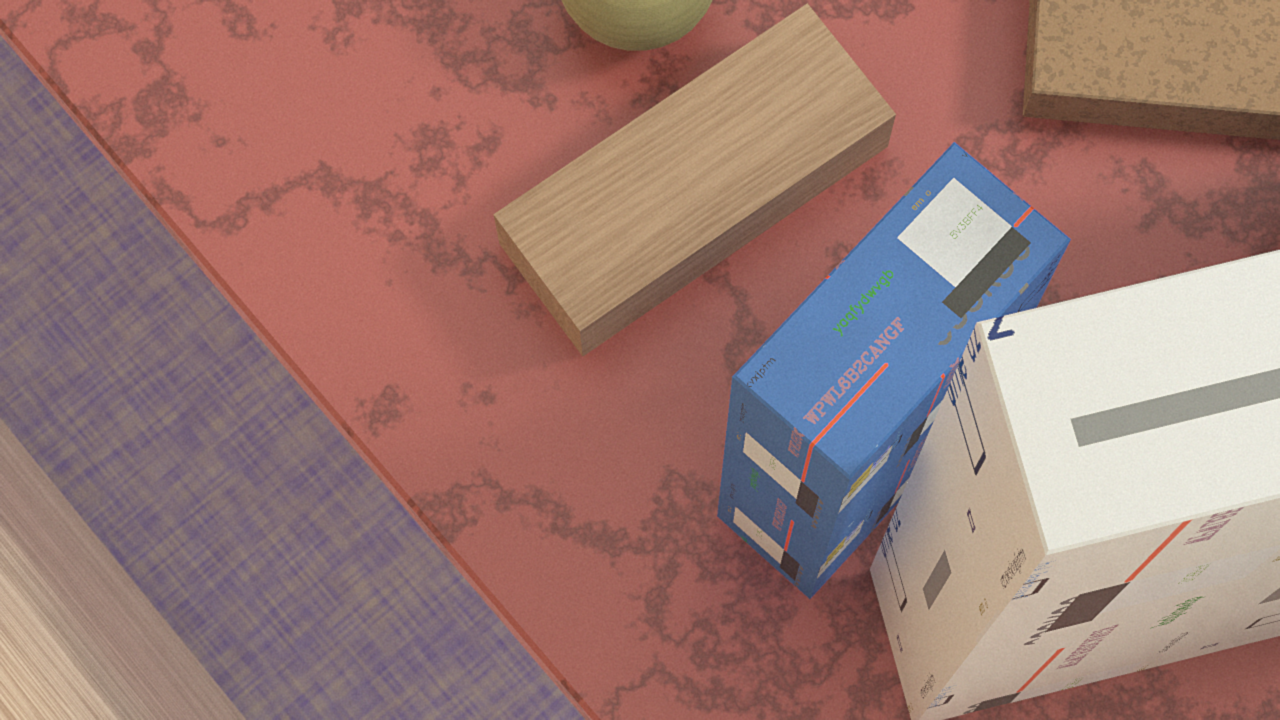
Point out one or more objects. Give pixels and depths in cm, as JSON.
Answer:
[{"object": "box", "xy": [874, 366], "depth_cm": 65.3}]

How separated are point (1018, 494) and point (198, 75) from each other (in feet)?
1.394

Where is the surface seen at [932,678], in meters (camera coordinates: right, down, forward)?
(0.088, 0.095, 0.734)

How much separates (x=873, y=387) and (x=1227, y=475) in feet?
0.451

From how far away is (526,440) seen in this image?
83.0 cm

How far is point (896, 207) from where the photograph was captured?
0.665 metres

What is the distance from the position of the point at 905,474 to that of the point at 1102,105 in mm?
163

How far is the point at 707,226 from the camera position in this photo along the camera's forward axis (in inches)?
32.20

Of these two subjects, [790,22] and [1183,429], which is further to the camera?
[790,22]

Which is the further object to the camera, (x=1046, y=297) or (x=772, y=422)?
(x=1046, y=297)

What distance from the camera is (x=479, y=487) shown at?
826mm

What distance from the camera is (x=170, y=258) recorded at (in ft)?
5.248

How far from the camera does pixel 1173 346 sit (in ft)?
1.770

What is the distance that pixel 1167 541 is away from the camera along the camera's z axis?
1.810ft

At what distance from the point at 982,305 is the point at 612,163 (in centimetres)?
20.2

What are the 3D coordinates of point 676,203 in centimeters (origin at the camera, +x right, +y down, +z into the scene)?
(1.2, -5.2, 82.0)

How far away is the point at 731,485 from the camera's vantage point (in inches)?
30.09
